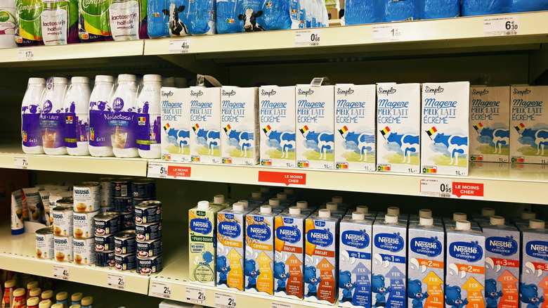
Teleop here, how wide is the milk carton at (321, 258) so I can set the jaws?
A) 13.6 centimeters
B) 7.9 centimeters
B
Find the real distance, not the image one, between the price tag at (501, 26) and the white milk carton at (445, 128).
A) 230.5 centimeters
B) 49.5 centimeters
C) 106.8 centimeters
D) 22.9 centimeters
D
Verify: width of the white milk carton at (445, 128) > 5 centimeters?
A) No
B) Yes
B
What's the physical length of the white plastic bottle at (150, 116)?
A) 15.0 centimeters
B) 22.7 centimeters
B
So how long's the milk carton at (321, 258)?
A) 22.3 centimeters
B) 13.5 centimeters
A
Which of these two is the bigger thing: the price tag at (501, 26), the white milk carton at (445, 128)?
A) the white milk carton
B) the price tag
A
